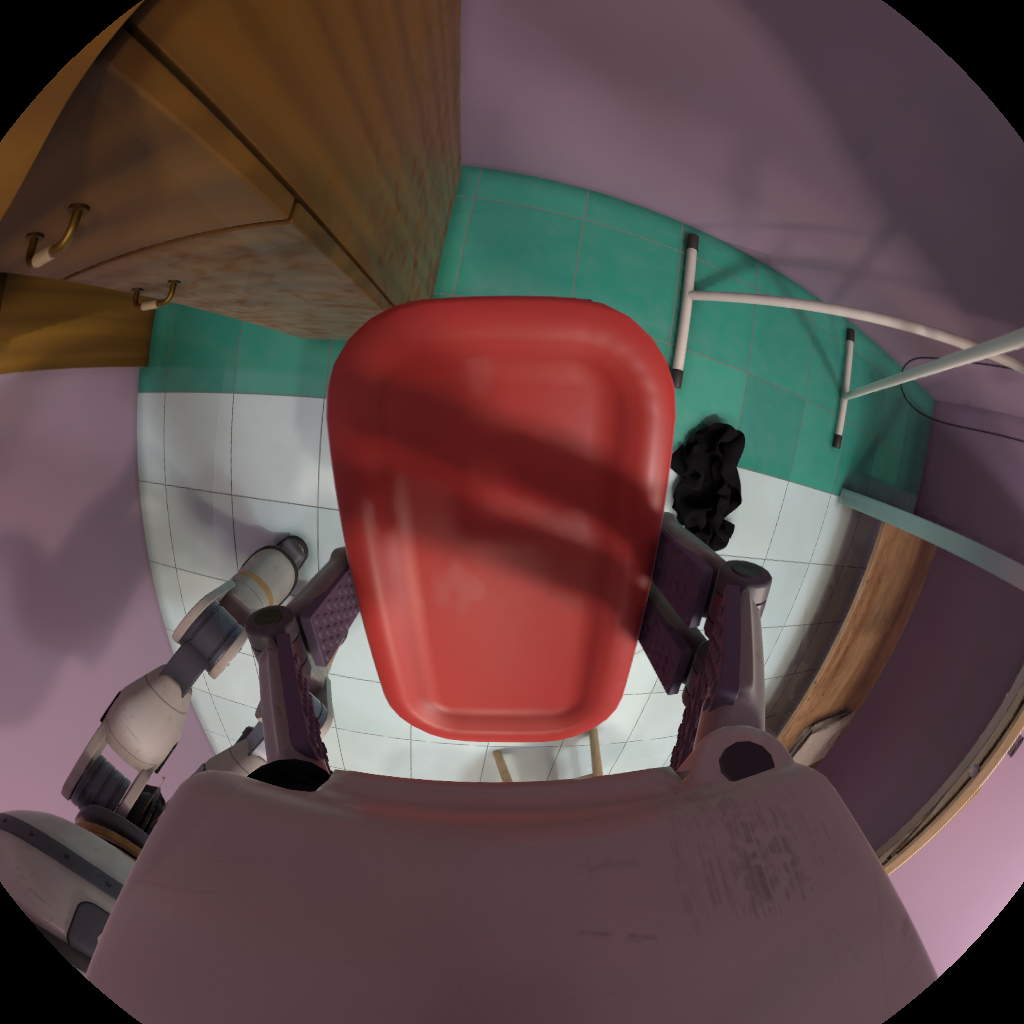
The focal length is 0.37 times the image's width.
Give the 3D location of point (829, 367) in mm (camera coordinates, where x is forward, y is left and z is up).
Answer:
(775, -919, 418)

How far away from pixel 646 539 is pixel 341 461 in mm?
91

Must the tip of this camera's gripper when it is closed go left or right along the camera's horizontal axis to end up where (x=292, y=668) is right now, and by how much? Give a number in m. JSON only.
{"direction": "left", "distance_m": 0.044}

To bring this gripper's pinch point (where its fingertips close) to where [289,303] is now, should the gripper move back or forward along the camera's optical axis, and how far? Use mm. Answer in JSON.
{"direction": "forward", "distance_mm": 187}

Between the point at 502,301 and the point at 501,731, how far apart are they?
0.157 m

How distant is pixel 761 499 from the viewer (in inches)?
34.04

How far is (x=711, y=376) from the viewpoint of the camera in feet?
2.483

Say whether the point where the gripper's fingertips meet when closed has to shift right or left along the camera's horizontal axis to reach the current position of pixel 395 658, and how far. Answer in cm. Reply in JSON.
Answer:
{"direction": "left", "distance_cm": 3.9}

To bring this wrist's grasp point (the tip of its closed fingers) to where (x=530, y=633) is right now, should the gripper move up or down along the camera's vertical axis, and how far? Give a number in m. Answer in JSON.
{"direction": "down", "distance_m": 0.018}

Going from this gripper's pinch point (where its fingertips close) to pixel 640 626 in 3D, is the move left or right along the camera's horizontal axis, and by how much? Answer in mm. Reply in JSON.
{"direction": "right", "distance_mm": 48}

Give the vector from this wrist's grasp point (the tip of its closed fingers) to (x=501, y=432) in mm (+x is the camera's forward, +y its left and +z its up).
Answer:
(-28, -1, 45)

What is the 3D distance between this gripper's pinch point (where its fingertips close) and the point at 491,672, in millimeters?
37

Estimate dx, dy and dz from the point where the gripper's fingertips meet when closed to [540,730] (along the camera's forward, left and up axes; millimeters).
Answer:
(15, -16, -69)

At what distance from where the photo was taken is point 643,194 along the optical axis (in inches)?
22.59

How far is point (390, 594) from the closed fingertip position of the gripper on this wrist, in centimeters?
3.7

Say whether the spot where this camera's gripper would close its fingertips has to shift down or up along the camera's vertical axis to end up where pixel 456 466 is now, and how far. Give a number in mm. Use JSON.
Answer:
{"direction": "up", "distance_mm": 36}

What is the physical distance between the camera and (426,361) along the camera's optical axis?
0.093 metres

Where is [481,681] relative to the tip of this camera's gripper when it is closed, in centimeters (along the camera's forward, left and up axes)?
(0.8, 0.8, -4.2)

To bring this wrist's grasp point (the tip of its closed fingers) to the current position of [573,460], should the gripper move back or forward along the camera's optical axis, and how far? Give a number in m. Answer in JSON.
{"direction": "back", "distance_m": 0.025}

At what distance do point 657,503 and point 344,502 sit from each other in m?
0.091
